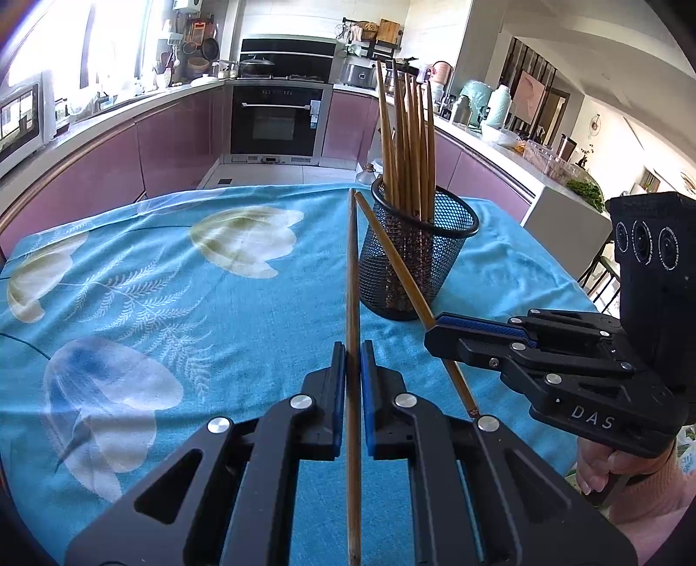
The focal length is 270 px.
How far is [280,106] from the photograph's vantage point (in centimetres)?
181.0

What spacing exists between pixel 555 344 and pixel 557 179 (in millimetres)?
914

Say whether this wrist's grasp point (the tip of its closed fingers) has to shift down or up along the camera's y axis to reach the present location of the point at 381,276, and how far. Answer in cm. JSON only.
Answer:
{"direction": "up", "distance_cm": 3.8}

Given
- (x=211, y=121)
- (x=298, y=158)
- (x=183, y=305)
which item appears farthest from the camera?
(x=298, y=158)

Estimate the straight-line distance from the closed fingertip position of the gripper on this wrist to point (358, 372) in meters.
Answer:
0.018

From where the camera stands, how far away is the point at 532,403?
8.2cm

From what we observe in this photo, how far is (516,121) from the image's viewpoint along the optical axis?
262.2cm

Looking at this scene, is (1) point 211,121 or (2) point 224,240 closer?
(2) point 224,240

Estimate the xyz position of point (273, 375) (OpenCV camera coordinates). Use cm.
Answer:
(-5.4, 6.6, 17.3)

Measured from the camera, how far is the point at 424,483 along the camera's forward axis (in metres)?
0.047

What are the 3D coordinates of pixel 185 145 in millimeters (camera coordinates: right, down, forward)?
(-969, -798, 1204)

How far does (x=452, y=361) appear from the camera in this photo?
14.2cm

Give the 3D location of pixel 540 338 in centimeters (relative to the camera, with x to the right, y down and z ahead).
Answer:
(10.9, 3.3, 12.4)

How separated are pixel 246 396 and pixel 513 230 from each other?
497mm

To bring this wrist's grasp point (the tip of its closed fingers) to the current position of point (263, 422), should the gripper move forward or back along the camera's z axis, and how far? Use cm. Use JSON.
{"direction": "back", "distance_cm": 6.3}

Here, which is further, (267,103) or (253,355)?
(267,103)

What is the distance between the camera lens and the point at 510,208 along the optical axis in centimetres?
66.5

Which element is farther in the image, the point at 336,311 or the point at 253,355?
the point at 336,311

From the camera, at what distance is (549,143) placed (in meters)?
2.878

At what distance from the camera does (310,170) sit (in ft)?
7.225

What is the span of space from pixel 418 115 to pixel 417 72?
1927mm

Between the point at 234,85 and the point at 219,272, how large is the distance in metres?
2.227

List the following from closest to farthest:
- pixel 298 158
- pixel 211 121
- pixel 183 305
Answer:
1. pixel 183 305
2. pixel 211 121
3. pixel 298 158

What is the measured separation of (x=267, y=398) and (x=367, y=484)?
8.6 centimetres

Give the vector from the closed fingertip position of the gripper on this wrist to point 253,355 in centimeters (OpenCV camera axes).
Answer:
(-7.1, 1.9, 5.0)

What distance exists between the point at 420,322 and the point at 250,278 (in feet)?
0.520

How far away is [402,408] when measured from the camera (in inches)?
2.97
